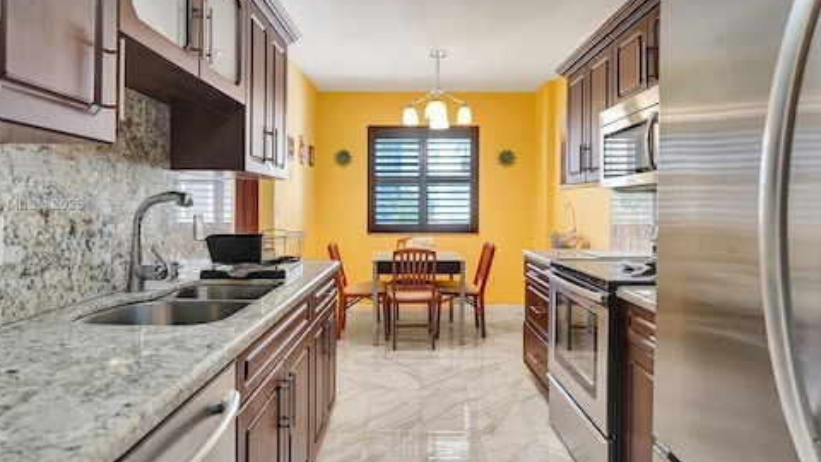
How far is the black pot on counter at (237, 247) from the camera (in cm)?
245.1
